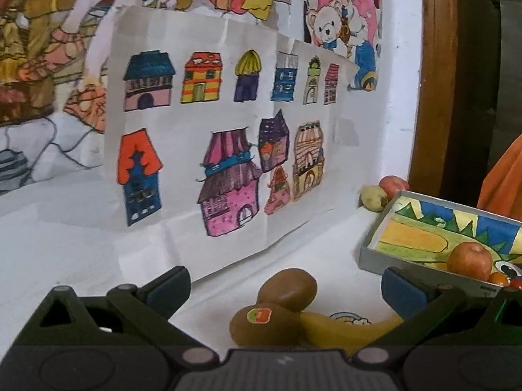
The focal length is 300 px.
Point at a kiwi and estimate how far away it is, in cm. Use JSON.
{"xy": [290, 289], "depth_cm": 29.7}
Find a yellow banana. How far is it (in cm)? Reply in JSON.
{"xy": [324, 332], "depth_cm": 26.0}
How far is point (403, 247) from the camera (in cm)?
44.3
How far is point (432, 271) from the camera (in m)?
0.34
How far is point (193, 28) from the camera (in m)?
0.22
